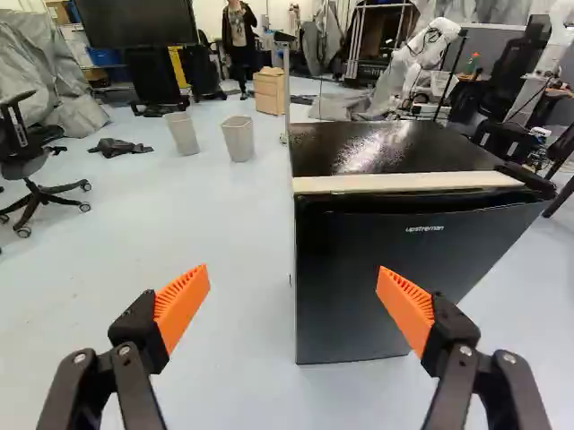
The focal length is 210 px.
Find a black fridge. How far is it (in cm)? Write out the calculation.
Position in the image: (439, 235)
Endpoints: (296, 243), (518, 237)
Size in pixels = √((518 − 296)² + (243 − 237)²) = 222 px
Real size ≈ 44.9 cm
Distance from the camera = focal length × real size / size in pixels = 210 × 44.9 / 222 = 42.5 cm
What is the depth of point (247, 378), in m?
0.781
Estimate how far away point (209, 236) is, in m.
1.360
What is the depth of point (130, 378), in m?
0.089
